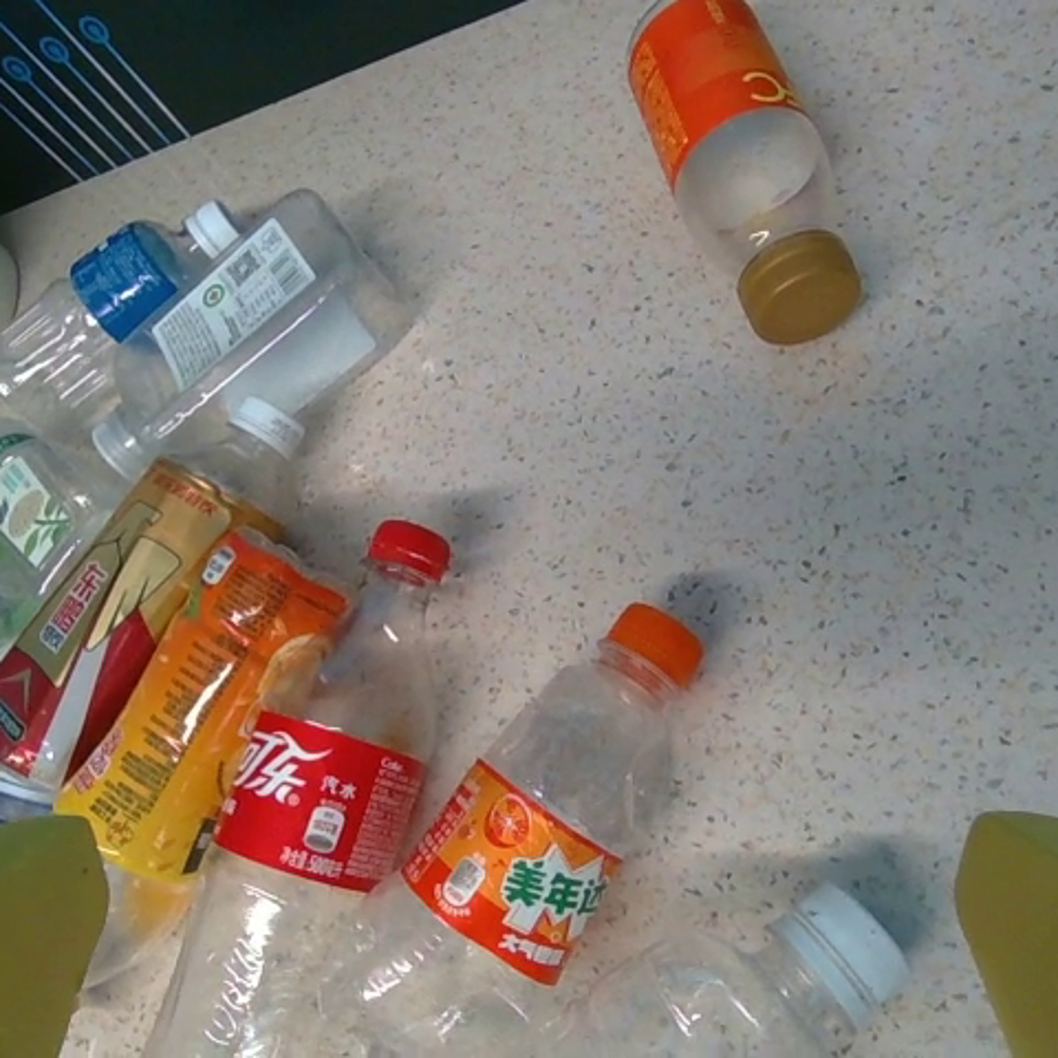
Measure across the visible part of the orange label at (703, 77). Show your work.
Physical size ≈ 5.3 cm
Edges: (643, 110), (769, 42)
Apparent size = √((769 − 643)² + (110 − 42)²) = 143 px
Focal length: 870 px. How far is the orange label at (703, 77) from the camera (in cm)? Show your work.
Depth = focal length × physical size ÷ apparent size = 870 × 5.3 ÷ 143 = 32.2 cm
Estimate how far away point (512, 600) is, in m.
0.34
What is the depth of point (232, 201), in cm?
54.8
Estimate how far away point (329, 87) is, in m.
0.56
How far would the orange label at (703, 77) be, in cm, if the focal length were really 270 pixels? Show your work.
Depth = focal length × physical size ÷ apparent size = 270 × 5.3 ÷ 143 = 10.0 cm
